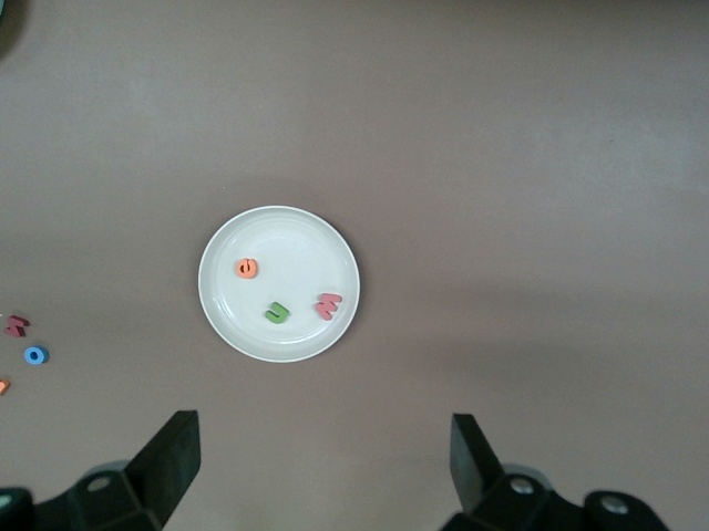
the spot at pixel column 504, row 94–the beige plate at pixel column 277, row 238 distance: 0.33 m
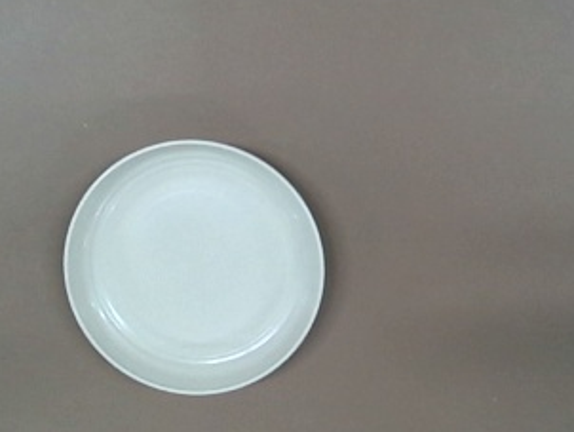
the beige plate at pixel column 194, row 267–the spot at pixel column 542, row 63 distance: 0.31 m
